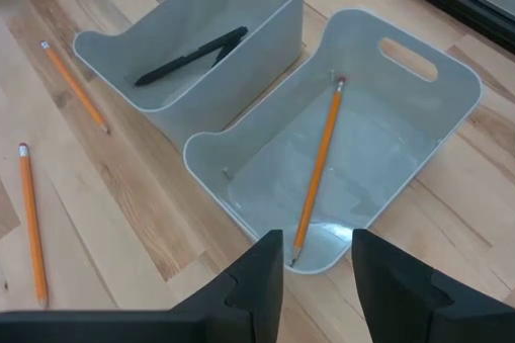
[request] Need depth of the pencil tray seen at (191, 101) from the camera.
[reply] 0.271 meters.
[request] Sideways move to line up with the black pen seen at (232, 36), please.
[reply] 0.072 meters left.
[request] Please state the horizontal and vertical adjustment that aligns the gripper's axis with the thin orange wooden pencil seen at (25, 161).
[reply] 0.289 meters left, 0.043 meters down.
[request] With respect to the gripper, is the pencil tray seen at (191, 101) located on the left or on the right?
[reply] Left.
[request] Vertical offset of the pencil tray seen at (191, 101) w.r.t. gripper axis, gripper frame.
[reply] 0.024 meters up.
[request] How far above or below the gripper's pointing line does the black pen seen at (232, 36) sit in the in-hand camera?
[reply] 0.081 meters up.
